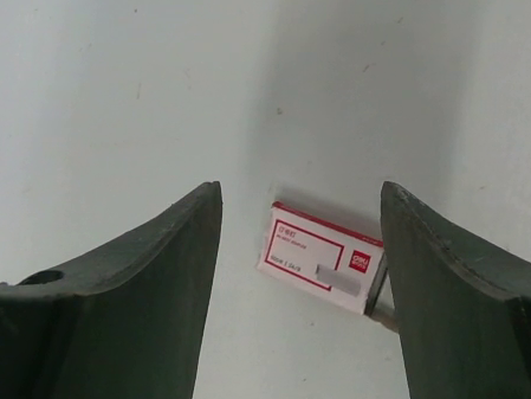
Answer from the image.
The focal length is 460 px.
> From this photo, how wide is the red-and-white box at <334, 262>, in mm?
around 40 millimetres
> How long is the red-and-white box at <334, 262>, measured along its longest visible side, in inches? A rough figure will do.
around 3 inches
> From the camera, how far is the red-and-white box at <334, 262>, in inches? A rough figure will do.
around 10 inches
